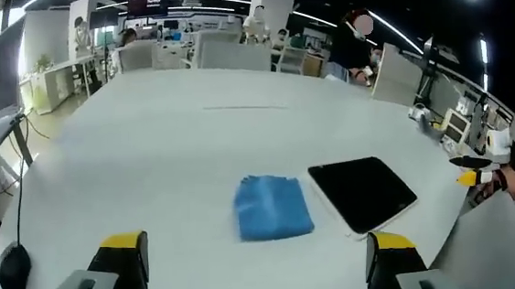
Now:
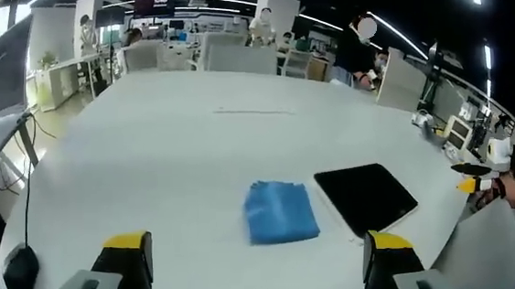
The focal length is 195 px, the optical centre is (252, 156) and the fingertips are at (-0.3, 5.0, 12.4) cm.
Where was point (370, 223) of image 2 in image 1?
[368, 218]
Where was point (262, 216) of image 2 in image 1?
[252, 211]
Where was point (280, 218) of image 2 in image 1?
[271, 213]
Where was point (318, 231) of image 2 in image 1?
[313, 227]
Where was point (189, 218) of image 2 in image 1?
[180, 214]
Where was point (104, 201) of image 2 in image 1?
[98, 200]
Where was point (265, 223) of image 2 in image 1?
[256, 219]
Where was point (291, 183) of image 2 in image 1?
[283, 177]
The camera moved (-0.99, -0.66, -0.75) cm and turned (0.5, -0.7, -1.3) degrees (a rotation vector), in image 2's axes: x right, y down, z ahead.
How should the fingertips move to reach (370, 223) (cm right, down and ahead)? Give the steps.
In image 1: (368, 218)
Lens distortion: too large to triangulate
Depth by eye ≈ 26.9 cm
Right of the camera ≈ 19.9 cm
Down from the camera ≈ 11.3 cm
Offset = (right, down, depth) − fingertips = (19.9, 11.3, 26.9) − (-0.3, 5.0, 12.4) = (20.2, 6.3, 14.5) cm
Would closing now pinch that exact spot? no
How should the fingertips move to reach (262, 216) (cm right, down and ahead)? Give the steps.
In image 1: (252, 211)
Lens distortion: small
With the camera's turn undone = (252, 211) rotated by (-0.5, 0.7, 1.3) degrees = (253, 213)
Parallax in x = 253 − 262 = -9 px, too small to triangulate
Depth by eye ≈ 25.7 cm
Right of the camera ≈ 1.3 cm
Down from the camera ≈ 8.2 cm
Offset = (right, down, depth) − fingertips = (1.3, 8.2, 25.7) − (-0.3, 5.0, 12.4) = (1.6, 3.2, 13.3) cm
Would closing now pinch that exact spot? no
